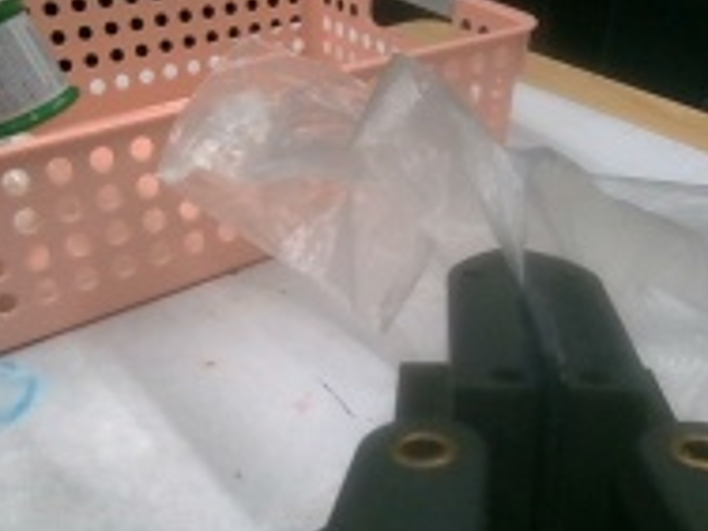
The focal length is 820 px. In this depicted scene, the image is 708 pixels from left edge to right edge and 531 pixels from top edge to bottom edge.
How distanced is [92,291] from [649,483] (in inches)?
11.55

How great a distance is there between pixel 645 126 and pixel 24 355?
1.267ft

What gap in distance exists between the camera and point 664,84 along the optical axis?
5.180 ft

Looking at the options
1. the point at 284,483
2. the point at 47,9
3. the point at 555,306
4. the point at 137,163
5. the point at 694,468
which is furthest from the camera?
the point at 47,9

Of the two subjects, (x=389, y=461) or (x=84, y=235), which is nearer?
(x=389, y=461)

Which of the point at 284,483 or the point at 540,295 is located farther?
the point at 284,483

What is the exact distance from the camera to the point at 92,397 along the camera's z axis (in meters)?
0.30

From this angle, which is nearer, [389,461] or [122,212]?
[389,461]

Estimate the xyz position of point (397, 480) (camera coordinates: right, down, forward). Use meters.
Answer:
(0.004, 0.018, 0.068)

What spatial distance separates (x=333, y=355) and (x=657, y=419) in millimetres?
243

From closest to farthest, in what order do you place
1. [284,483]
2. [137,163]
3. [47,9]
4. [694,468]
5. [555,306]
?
[694,468]
[555,306]
[284,483]
[137,163]
[47,9]

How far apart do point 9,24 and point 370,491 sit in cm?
29.2

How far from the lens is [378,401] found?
291mm

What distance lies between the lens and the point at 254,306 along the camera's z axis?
1.134 ft

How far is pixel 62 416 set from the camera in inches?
11.61

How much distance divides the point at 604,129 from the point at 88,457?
366 mm

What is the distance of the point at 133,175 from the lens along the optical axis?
0.32m

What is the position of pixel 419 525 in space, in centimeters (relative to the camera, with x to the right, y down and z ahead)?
(0.5, 2.0, 6.2)

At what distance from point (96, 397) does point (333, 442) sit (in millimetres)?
89

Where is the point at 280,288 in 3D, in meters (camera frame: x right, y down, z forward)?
(-0.030, 0.010, 0.357)

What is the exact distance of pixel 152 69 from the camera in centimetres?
51.5

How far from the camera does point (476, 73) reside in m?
0.39

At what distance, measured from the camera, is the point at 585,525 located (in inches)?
3.06
